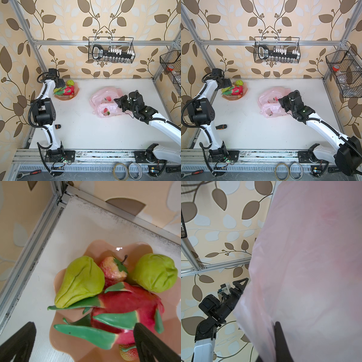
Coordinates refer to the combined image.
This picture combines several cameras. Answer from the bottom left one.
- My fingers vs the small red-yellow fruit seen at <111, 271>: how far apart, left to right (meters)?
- right 0.049 meters
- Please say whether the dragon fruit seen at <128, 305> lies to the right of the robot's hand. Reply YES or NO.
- YES
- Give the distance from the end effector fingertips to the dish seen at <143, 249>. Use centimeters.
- 17.2 centimeters
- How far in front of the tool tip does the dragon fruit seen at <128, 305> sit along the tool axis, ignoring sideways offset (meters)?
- 0.049 meters
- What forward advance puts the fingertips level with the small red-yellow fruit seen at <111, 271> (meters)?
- 0.097 meters
